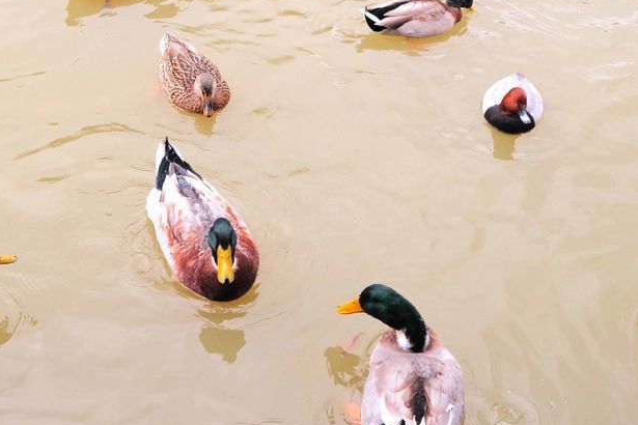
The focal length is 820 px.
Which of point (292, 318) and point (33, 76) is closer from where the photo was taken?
point (292, 318)

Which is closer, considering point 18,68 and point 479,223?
point 479,223

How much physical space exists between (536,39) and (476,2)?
96cm

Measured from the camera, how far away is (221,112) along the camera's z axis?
7.51 m

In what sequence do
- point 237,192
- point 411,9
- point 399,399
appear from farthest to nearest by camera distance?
point 411,9 → point 237,192 → point 399,399

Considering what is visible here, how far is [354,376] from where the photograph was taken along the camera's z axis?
5.44 m

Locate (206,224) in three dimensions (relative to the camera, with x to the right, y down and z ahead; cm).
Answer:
(-81, 8, 594)

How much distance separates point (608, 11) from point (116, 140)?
560 cm

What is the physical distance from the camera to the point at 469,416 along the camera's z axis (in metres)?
5.19

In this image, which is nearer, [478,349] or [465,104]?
[478,349]

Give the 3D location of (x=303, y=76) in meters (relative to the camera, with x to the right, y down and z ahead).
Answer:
(-0.15, -1.34, 7.98)

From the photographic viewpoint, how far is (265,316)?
580 cm

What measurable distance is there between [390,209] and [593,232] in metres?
1.61

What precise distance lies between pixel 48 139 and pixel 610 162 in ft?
16.1

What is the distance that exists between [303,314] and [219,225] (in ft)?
2.96

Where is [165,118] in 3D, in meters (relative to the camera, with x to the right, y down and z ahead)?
(-1.40, -0.86, 7.41)

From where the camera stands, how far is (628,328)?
19.0 ft

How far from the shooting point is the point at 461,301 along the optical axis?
5.90 metres

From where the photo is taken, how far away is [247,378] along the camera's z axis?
17.6 feet

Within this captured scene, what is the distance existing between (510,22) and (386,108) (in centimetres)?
222

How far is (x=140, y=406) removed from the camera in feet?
17.0

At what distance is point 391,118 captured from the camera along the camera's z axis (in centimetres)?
753

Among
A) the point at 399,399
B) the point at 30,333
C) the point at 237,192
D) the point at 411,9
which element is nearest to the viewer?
the point at 399,399
